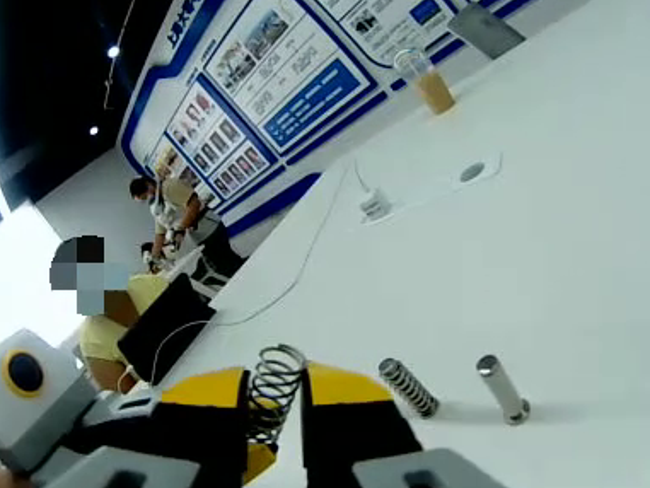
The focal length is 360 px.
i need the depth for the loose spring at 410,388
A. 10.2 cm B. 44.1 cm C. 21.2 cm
C.
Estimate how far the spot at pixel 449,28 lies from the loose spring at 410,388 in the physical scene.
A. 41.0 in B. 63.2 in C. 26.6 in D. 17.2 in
A.
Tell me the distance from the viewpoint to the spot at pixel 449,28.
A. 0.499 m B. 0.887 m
B.
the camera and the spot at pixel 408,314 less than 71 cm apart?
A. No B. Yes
B.
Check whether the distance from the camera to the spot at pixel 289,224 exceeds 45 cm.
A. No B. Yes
B.
